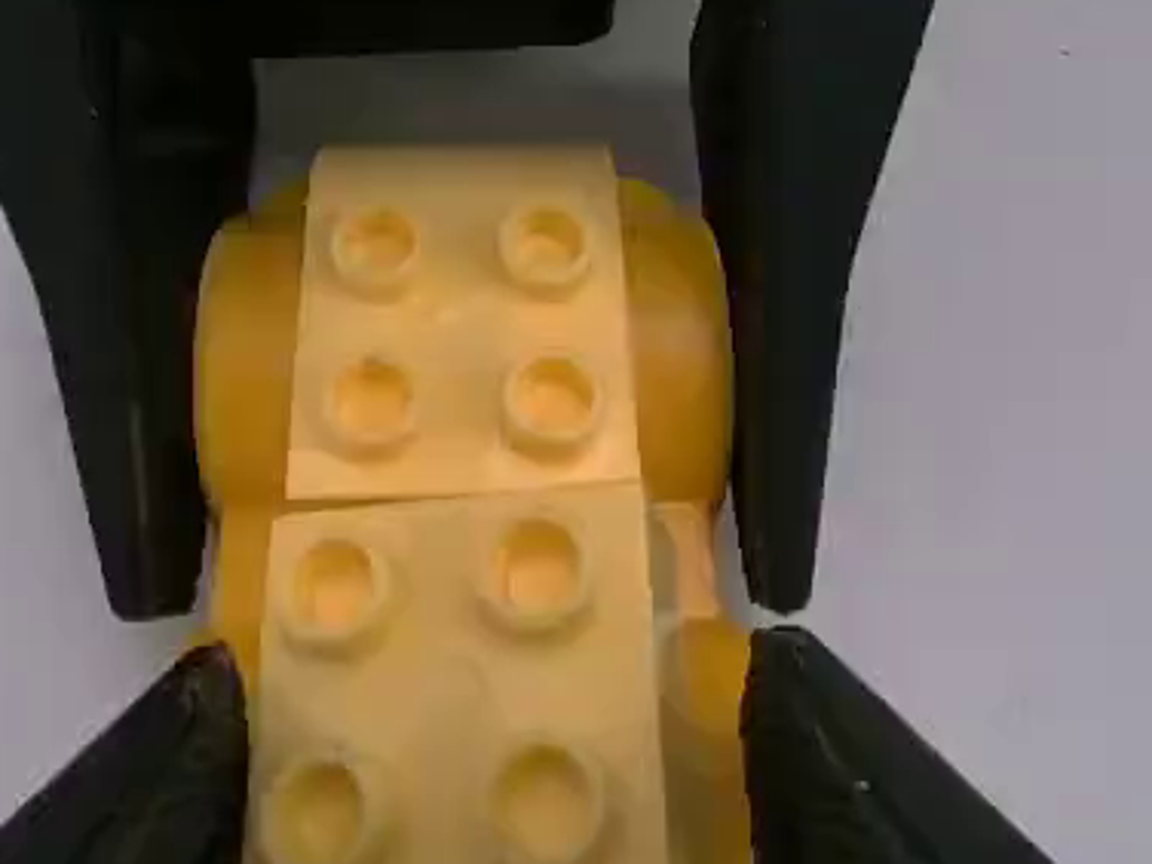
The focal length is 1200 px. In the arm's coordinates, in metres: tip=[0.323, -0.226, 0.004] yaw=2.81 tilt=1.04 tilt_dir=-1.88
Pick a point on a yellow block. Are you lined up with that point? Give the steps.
Yellow block: at (461, 669)
Where the gripper would land if it went straight down: (501, 700)
Error right in the image ≈ -0.003 m
Error up in the image ≈ 0.002 m
Image right, in the arm's axes = (cos(yaw), sin(yaw)) = (cos(2.81), sin(2.81)) = (-0.946, 0.326)
Image up, in the arm's axes = (-sin(yaw), cos(yaw)) = (-0.326, -0.946)
Move = error right × image right + error up × image up = -0.003 × (-0.946, 0.326) + 0.002 × (-0.326, -0.946) = (0.002, -0.003) m
Goal = tip + move = (0.323, -0.226) + (0.002, -0.003) = (0.325, -0.229) m
Distance to move = √(0.002² + (-0.003)²) = 0.004 m
Lined up (within 0.02 m)? 0.004 < 0.02, so yes
